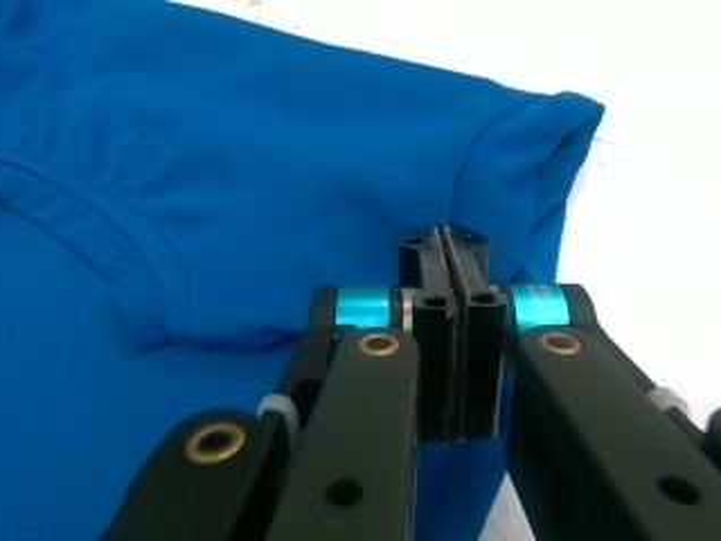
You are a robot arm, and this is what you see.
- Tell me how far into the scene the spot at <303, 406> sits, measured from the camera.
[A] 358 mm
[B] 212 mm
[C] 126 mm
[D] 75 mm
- D
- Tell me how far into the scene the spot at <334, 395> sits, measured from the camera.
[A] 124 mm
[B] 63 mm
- B
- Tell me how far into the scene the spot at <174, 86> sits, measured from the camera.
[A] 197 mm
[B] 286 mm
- A
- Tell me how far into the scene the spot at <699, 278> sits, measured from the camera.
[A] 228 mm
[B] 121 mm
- B
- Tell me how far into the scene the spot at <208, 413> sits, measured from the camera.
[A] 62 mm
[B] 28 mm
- A
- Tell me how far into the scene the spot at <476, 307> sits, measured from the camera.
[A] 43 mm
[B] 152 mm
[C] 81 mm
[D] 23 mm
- C
